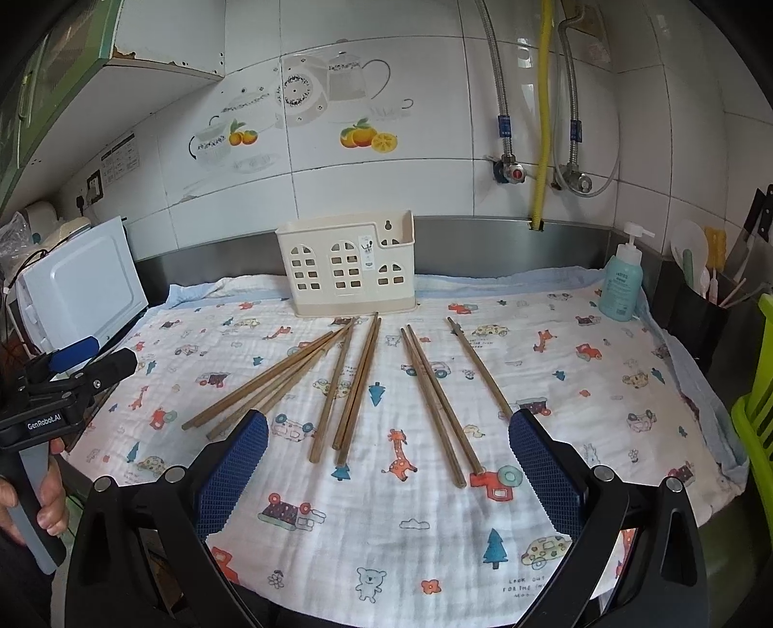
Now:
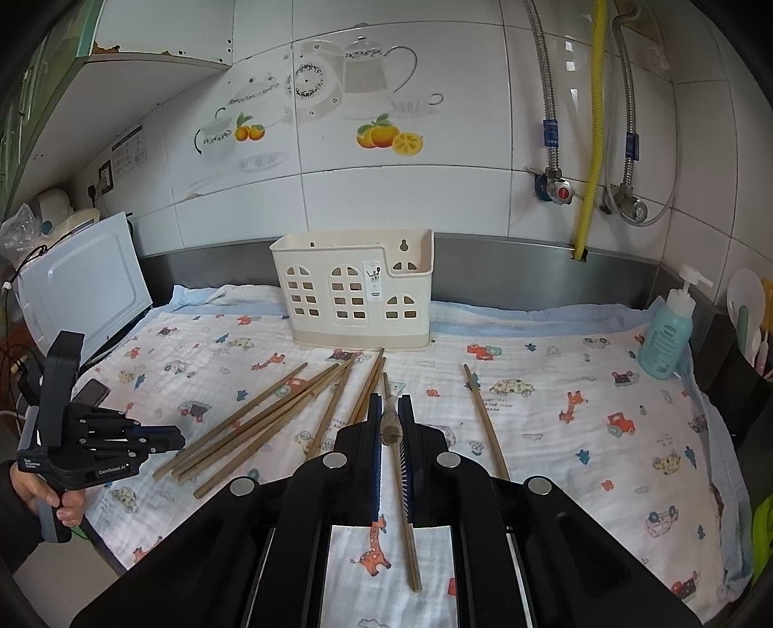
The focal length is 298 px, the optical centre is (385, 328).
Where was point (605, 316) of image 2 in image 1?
[566, 277]
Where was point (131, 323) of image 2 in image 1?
[130, 323]
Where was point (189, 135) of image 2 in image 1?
[183, 141]
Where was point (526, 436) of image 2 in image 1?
[508, 363]
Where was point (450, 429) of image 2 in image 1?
[445, 363]
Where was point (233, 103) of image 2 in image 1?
[226, 111]
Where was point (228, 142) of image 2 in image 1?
[222, 147]
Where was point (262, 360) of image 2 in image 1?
[270, 333]
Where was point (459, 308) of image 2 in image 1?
[437, 279]
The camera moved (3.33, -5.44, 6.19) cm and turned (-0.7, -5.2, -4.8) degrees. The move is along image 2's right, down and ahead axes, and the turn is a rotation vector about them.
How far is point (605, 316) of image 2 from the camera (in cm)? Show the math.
Same point in image 1: (566, 277)
Lens distortion: too large to triangulate
Estimated depth ≈ 40.2 cm
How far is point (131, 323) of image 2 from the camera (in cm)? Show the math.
Same point in image 1: (130, 323)
Lens distortion: too large to triangulate
Estimated depth ≈ 50.0 cm
